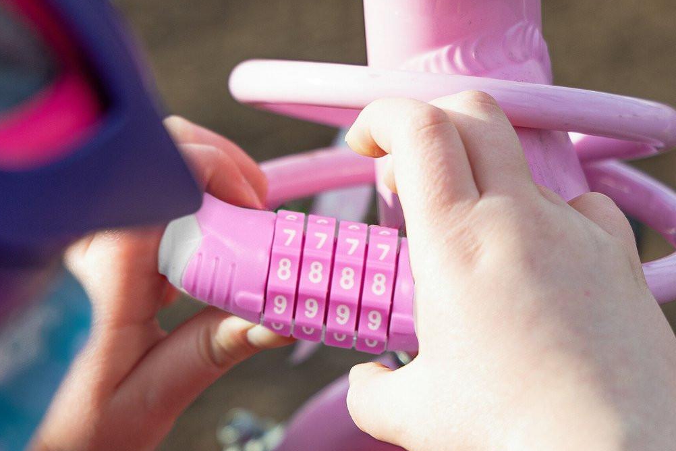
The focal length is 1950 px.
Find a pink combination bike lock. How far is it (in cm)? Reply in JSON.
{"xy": [296, 274], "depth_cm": 43.8}
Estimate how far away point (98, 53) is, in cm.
36.5
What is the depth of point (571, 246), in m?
0.42
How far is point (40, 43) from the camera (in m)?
0.36
